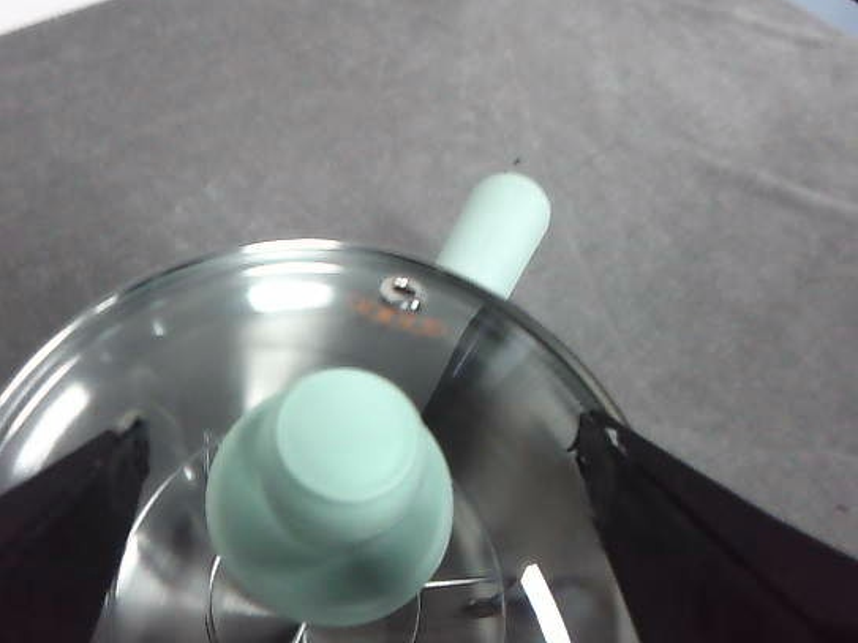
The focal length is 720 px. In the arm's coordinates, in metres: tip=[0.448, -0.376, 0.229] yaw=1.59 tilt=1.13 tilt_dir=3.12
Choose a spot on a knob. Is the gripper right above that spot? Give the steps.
Knob: pixel (329, 495)
Going straight down, the gripper lands at: (367, 450)
Gap right in the image ≈ -0.006 m
Gap up in the image ≈ -0.007 m
Image right, in the arm's axes = (cos(yaw), sin(yaw)) = (cos(1.59), sin(1.59)) = (-0.019, 1.000)
Image up, in the arm's axes = (-sin(yaw), cos(yaw)) = (-1.000, -0.019)
Move = gap right × image right + gap up × image up = -0.006 × (-0.019, 1.000) + (-0.007) × (-1.000, -0.019) = (0.007, -0.006) m
Target = tip + move = (0.448, -0.376) + (0.007, -0.006) = (0.455, -0.382) m
Length of the move = √(0.007² + (-0.006)²) = 0.009 m
Lined up (within 0.02 m)? 0.009 < 0.02, so yes
